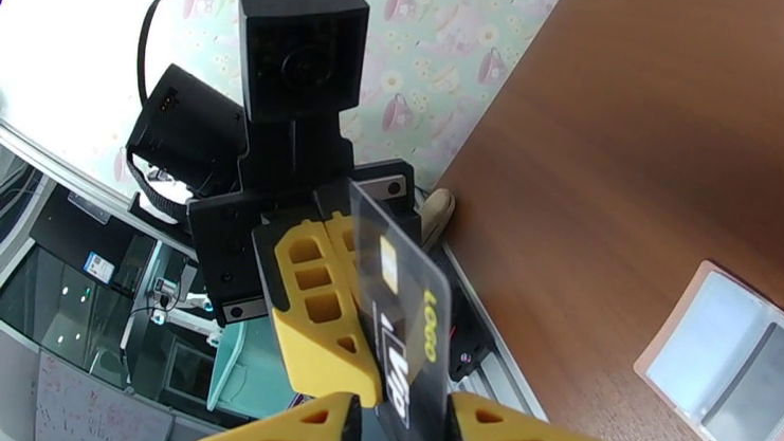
Q1. To turn away from the dark rectangle seen at (747, 401), should the wrist camera pan left or right?
A1. Left.

Q2. Suppose a grasp at the current spot misses the dark rectangle seen at (747, 401). Seen from the camera, which side of the dark rectangle seen at (747, 401) did the empty grasp land on, right or left?
A2. Left.

Q3. If I add a logo on one half, which half makes it overlap the pink card holder seen at (745, 374), right or left?
A3. Right.

Q4. Say the pink card holder seen at (745, 374) is blown rightward. Does it drift toward the middle or the edge of the image?
A4. The edge.

